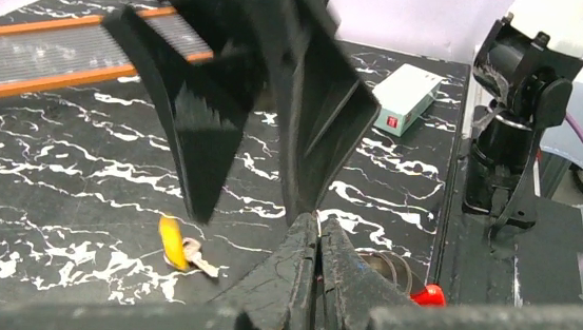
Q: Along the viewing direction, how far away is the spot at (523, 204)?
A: Roughly 0.432 m from the viewpoint.
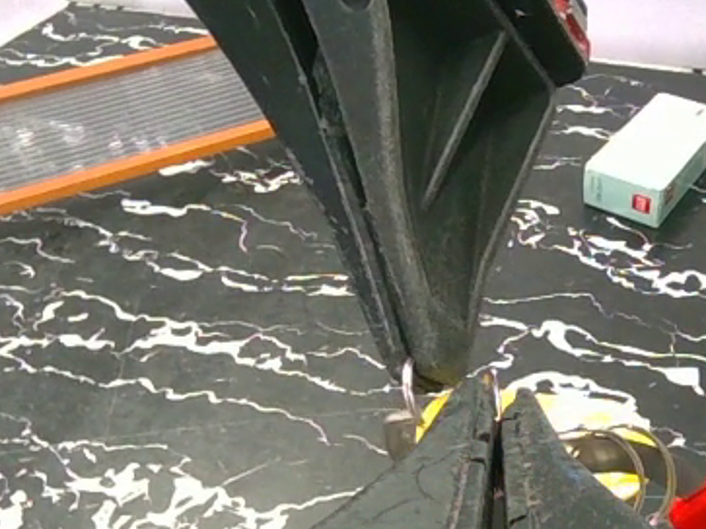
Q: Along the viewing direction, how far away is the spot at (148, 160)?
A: Roughly 0.630 m from the viewpoint.
